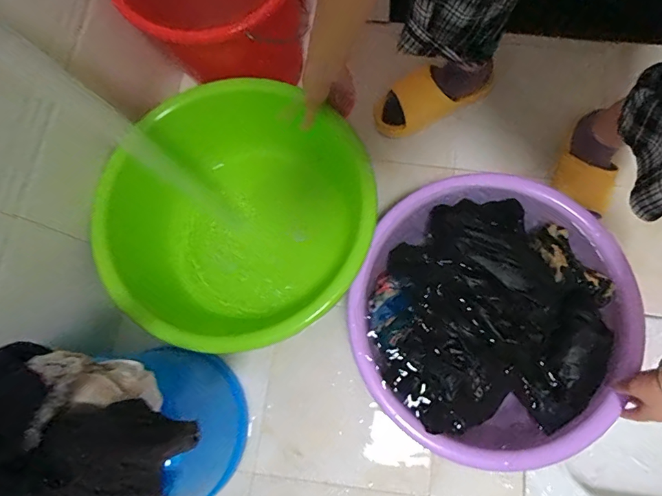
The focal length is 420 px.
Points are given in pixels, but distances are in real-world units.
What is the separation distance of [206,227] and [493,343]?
1.736 ft

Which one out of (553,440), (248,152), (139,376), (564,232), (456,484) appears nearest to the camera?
(139,376)

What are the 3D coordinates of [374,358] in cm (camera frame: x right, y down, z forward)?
(6.3, 15.6, 58.9)

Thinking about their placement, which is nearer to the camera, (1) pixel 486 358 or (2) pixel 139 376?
(2) pixel 139 376

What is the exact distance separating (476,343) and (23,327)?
24.11 inches

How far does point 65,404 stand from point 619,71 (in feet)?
3.548

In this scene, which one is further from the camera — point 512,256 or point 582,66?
point 582,66

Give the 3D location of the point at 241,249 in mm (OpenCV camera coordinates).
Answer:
(-165, 2, 797)

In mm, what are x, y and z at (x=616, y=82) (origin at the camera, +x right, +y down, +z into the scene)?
(602, -349, 837)

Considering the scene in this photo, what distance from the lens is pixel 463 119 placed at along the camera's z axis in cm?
93.6

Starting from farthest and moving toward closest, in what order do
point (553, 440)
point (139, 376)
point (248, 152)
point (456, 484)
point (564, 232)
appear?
point (248, 152), point (456, 484), point (564, 232), point (553, 440), point (139, 376)

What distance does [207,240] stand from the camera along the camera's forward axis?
0.782 m

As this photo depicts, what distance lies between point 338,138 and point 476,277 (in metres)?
0.391

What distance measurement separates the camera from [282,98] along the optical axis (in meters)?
0.774

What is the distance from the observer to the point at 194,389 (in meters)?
0.707

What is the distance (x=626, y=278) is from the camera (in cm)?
59.9

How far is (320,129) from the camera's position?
0.815m

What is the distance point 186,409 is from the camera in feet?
2.266

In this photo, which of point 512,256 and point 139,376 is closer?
point 139,376

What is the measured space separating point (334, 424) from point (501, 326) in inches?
13.28

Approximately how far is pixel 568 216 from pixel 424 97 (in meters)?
0.356

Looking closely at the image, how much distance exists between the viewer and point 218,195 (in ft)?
2.599

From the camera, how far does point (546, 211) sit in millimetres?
635
